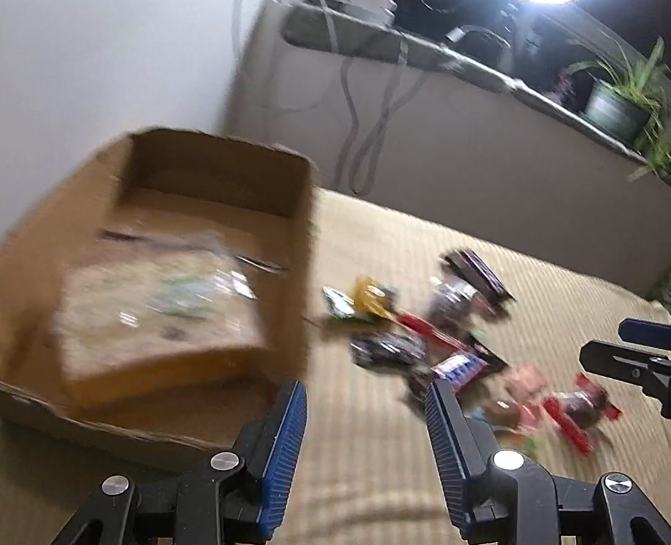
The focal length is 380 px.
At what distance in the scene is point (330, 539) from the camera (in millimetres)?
143

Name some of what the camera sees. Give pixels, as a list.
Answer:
- clear-wrapped bread pack (159, 320)
- cardboard box (287, 228)

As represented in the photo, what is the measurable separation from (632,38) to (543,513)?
182.9 centimetres

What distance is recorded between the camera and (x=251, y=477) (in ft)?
0.240

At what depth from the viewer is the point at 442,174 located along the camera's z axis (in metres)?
0.693

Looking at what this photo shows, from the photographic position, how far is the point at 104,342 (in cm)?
15.1

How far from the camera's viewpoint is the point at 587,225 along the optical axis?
720mm

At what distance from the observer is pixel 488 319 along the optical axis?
1.027 ft

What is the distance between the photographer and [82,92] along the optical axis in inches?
8.75

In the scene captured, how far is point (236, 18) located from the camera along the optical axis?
462 mm

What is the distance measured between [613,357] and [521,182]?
0.623 metres

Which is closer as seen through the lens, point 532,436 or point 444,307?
point 532,436

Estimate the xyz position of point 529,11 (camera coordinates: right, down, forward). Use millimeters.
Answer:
(681, -981, 1006)

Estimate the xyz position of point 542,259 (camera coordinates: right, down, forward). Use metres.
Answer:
(0.480, -0.036, 0.784)

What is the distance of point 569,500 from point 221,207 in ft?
1.055

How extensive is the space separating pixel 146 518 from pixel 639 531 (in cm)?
10.1

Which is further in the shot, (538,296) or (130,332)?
(538,296)

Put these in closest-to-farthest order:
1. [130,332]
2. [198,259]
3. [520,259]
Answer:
[130,332]
[198,259]
[520,259]
